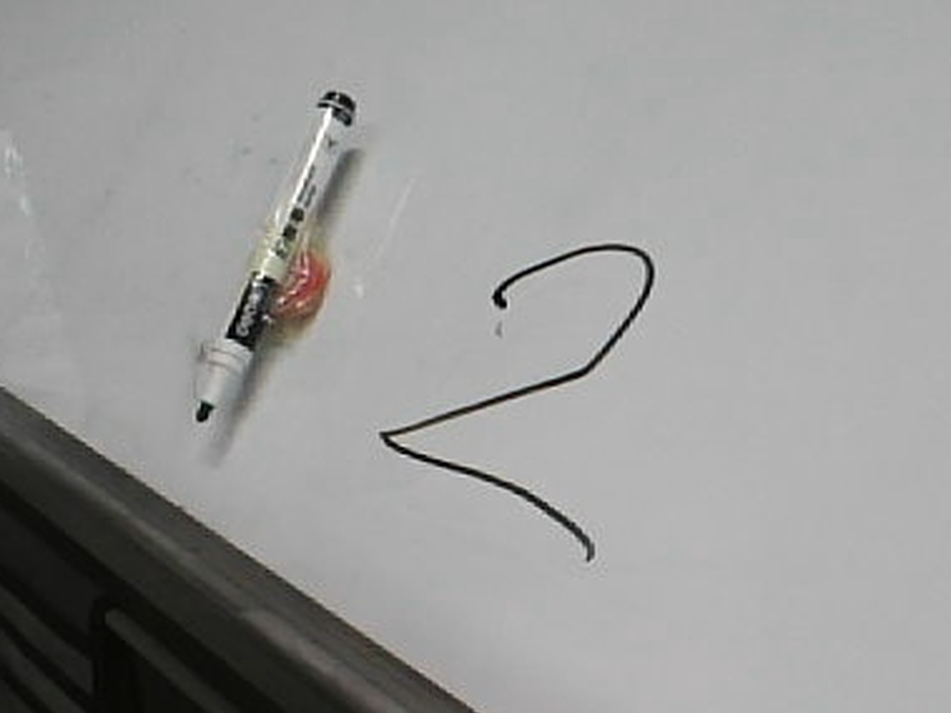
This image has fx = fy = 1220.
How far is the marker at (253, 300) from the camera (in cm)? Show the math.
True size ≈ 13.7 cm
Opposite edges: (198, 420), (347, 96)
Size in pixels = sqrt((347 - 198)^2 + (420 - 96)^2) = 357 px
Distance from the camera = focal length * true size / size in pixels = 1220 * 13.7 / 357 = 46.8 cm
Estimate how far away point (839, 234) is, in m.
0.34
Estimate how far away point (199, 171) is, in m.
0.55
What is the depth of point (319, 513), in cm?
42.0
